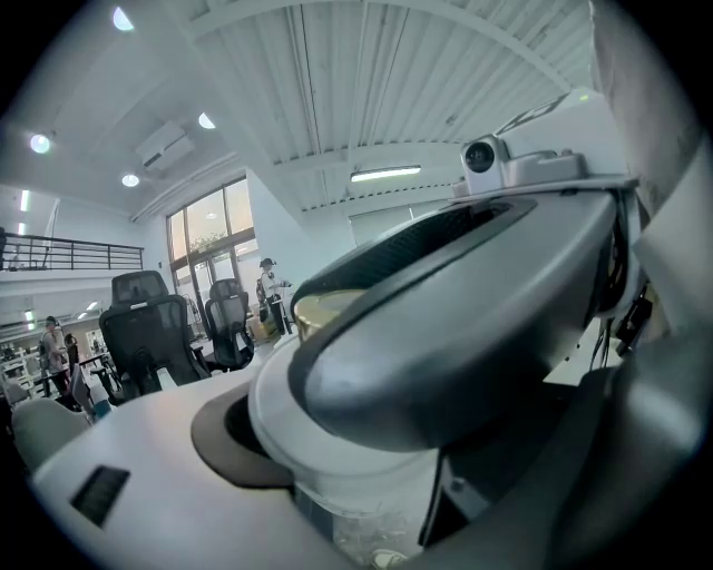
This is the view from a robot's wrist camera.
The surface at [367, 185] appears at a camera distance of 334 cm.
The real-world distance between the surface at [367, 207] and the surface at [410, 216] is approximately 119 cm.
The surface at [276, 169] is at a depth of 190 cm.
The picture puts the surface at [410, 216] at a depth of 418 cm.
The depth at the surface at [240, 190] is 380 cm.
The surface at [367, 207] has a depth from the camera of 403 cm.
Seen from the camera, the surface at [350, 207] lies at a depth of 398 cm.
